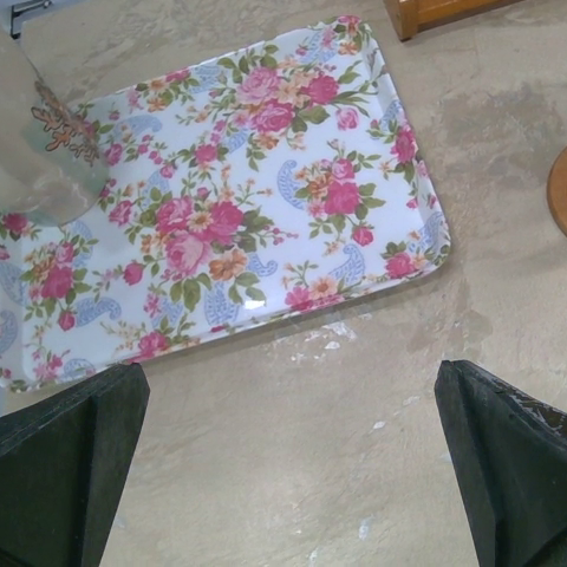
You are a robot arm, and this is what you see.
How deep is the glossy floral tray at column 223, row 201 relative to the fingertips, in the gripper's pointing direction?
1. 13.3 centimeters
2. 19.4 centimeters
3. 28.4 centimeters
2

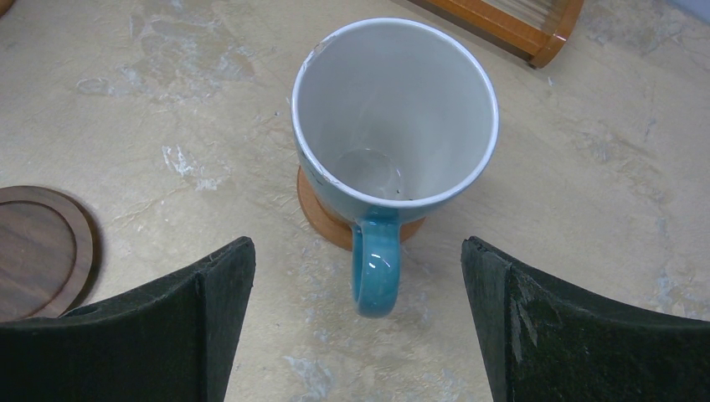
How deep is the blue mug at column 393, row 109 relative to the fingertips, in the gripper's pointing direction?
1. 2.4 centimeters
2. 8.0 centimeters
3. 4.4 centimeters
2

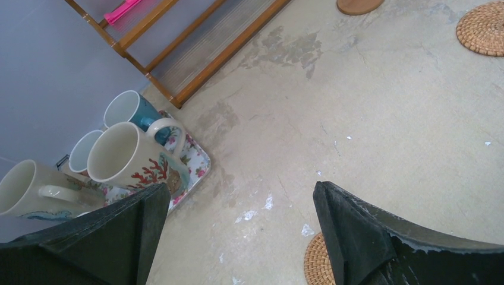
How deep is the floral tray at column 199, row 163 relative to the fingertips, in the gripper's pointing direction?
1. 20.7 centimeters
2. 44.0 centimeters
1

